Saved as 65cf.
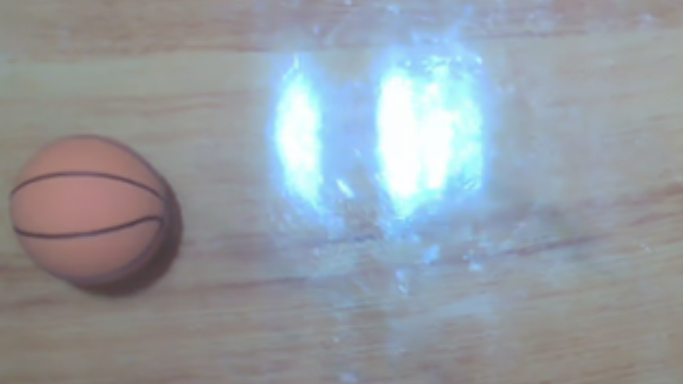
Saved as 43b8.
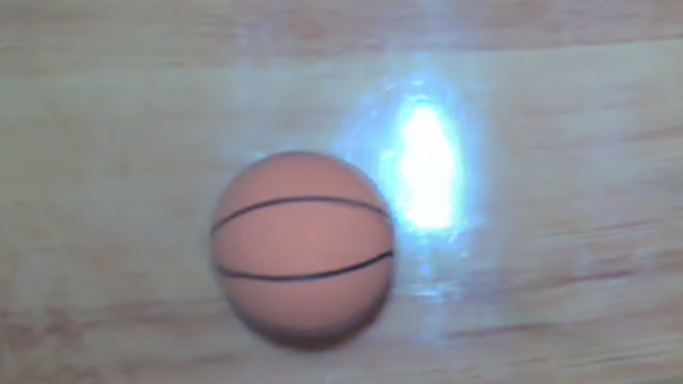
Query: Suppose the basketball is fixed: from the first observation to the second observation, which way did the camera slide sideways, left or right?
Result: Left.
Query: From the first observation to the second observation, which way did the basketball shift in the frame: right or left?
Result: Right.
